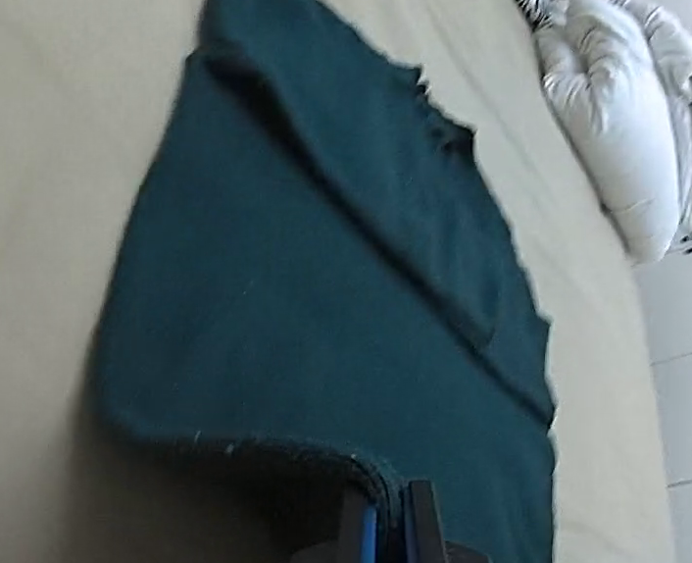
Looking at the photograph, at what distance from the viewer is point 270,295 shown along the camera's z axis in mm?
291

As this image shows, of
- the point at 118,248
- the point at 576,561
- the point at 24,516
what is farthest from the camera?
the point at 576,561

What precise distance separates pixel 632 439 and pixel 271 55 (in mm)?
960

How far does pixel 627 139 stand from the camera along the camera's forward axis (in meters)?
1.292

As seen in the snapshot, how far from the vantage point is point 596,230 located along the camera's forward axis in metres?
1.263

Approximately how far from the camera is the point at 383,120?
43.5 centimetres

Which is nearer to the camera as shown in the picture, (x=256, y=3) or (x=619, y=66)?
(x=256, y=3)

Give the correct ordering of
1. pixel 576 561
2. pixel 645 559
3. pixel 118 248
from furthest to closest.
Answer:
1. pixel 645 559
2. pixel 576 561
3. pixel 118 248

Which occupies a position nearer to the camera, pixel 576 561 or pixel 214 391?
pixel 214 391

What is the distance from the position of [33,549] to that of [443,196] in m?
0.401

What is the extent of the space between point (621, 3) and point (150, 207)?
173.4 cm

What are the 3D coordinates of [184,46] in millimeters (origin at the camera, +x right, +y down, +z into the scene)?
(-87, -127, 302)

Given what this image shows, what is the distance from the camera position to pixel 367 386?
1.108 ft

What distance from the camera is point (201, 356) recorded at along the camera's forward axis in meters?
0.245

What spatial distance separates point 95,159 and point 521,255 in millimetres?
565

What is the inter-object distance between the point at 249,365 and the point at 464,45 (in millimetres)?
702

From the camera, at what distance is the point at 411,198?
427 mm

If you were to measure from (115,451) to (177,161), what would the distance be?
0.129 meters

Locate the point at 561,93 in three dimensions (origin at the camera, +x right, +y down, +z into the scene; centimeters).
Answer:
(50.2, -45.5, 133.5)

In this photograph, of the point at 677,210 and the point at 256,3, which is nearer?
the point at 256,3

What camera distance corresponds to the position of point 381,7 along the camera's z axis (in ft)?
1.897

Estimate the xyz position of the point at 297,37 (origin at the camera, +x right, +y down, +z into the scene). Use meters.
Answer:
(-0.032, -0.157, 0.368)

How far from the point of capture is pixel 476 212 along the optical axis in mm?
544
